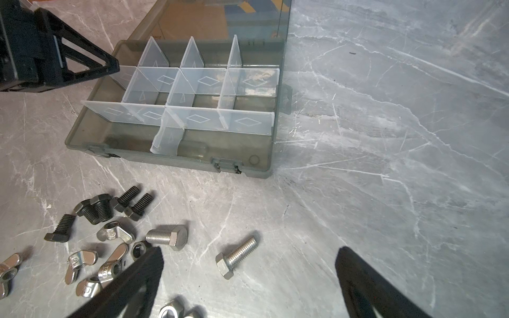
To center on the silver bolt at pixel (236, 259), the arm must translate left.
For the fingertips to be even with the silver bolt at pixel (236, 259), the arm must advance 70 mm.
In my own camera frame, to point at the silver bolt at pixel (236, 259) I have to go down.
